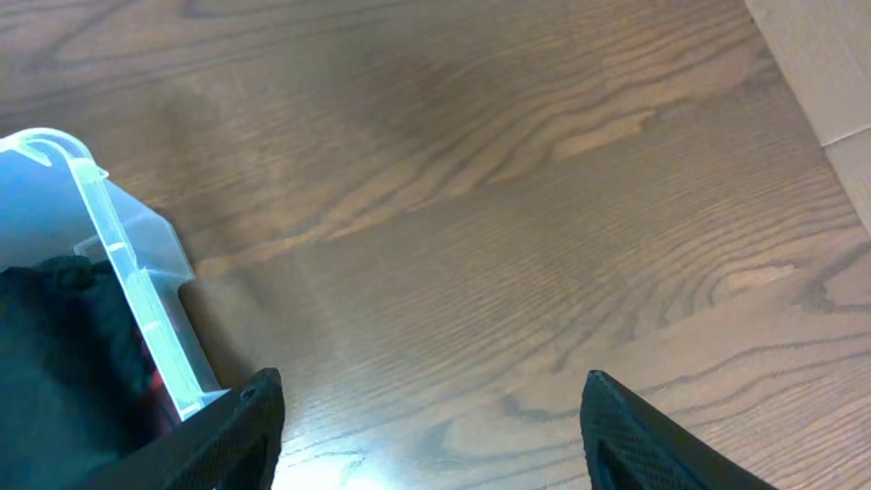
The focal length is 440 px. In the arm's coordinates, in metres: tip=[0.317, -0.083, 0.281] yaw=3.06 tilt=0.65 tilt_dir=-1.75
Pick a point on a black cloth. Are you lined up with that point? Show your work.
Black cloth: at (52, 443)
Going straight down, the gripper lands at: (406, 355)
Error right in the picture: about -0.202 m
Error up in the picture: about -0.047 m
Picture right, in the arm's axes = (cos(yaw), sin(yaw)) = (cos(3.06), sin(3.06)) = (-0.997, 0.082)
Picture up, in the arm's axes = (-sin(yaw), cos(yaw)) = (-0.082, -0.997)
Move = error right * picture right + error up * picture up = -0.202 * (-0.997, 0.082) + (-0.047) * (-0.082, -0.997) = (0.205, 0.030) m
New position = tip + move = (0.317, -0.083) + (0.205, 0.030) = (0.522, -0.053) m
Length of the move = sqrt(0.205^2 + 0.030^2) = 0.207 m
Lined up (within 0.02 m)? 0.207 >= 0.02, so no
